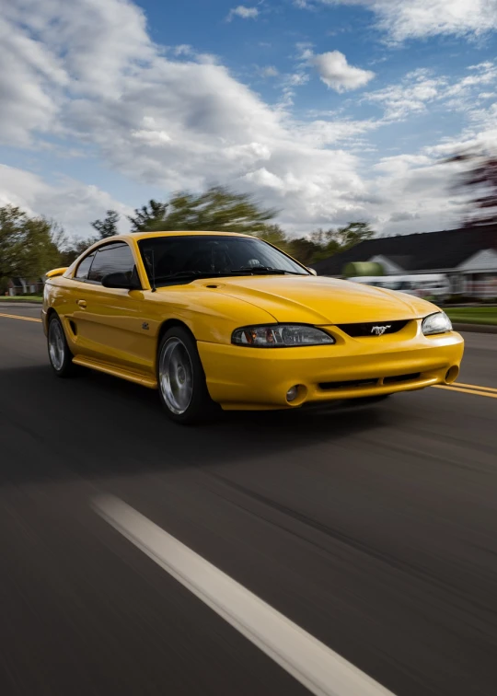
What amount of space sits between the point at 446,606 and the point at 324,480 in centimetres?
156

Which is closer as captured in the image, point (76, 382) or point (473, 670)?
point (473, 670)

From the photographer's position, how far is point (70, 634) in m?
2.46

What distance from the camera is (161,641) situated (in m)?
2.39

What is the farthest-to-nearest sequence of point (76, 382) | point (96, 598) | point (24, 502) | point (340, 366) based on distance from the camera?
point (76, 382), point (340, 366), point (24, 502), point (96, 598)

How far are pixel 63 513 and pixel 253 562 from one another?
3.72ft

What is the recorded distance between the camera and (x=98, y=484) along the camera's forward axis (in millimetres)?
4191

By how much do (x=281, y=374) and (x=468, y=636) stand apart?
2582mm

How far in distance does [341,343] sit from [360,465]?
0.88 metres

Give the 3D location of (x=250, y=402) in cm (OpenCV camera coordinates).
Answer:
(1, 35, 504)

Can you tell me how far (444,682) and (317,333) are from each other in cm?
301

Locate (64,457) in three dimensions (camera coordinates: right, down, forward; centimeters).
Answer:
(-112, 67, 482)

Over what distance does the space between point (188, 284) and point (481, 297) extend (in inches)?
1459

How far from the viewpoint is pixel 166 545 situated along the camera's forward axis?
3240 millimetres

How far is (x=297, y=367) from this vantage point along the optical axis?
4820 mm

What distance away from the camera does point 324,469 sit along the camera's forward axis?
4352 mm

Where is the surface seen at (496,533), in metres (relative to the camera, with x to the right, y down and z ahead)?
(1.03, 0.77, 3.28)

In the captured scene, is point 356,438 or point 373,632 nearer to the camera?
point 373,632

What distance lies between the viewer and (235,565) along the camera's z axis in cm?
301

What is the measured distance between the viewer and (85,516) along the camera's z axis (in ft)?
12.0

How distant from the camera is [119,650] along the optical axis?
235cm

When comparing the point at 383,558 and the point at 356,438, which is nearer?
the point at 383,558

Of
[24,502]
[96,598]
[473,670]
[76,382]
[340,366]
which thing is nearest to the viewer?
[473,670]
